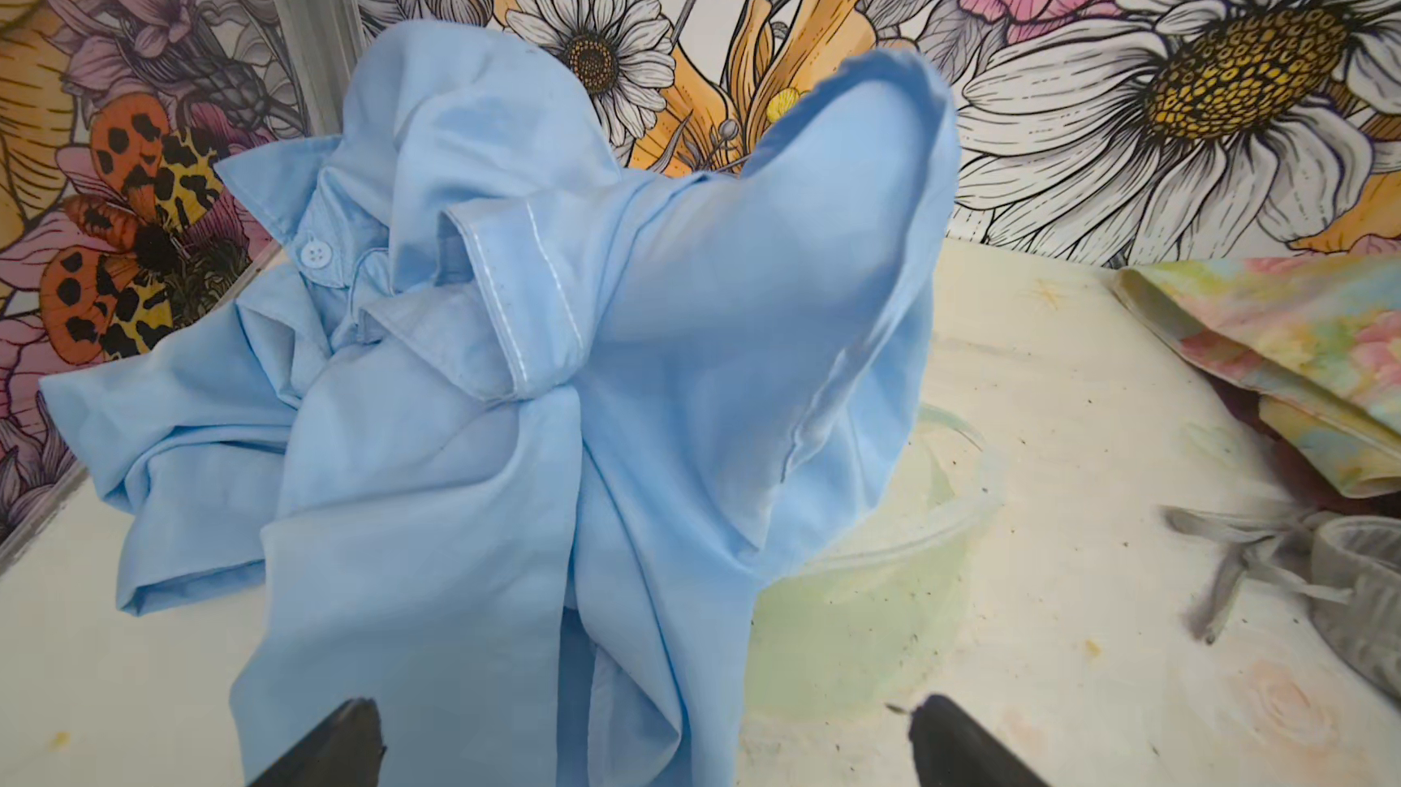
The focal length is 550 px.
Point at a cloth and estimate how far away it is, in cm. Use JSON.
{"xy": [551, 403], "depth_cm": 15.2}
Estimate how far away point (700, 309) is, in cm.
12.9
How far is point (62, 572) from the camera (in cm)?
21.1
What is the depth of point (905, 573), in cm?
25.6
